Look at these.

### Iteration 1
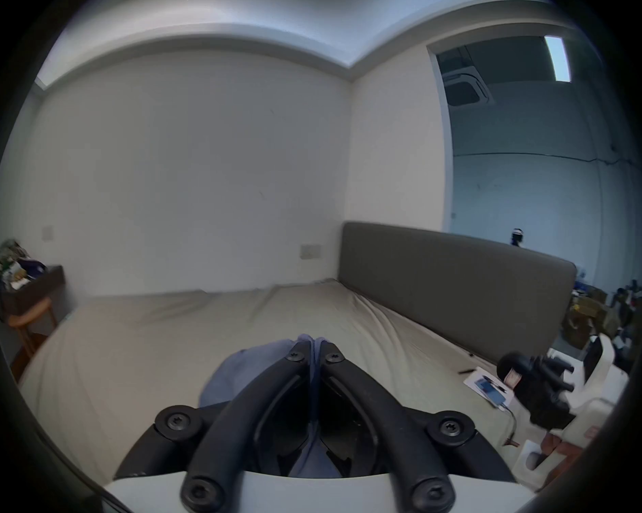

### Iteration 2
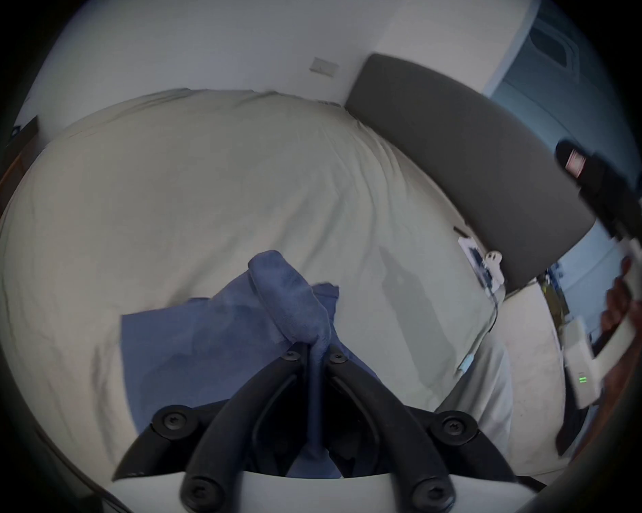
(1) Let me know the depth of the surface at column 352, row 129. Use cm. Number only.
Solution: 79.4
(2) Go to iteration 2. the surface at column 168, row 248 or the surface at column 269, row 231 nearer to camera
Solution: surface at column 168, row 248
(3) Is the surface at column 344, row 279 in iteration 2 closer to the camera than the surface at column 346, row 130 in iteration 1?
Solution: yep
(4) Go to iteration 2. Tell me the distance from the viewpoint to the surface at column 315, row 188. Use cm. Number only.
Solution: 39.3
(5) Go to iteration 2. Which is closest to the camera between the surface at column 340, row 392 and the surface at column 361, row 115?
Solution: surface at column 340, row 392
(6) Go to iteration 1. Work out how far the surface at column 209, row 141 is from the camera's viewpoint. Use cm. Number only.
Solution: 95.0
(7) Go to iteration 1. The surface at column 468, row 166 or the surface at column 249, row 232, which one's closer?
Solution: surface at column 249, row 232
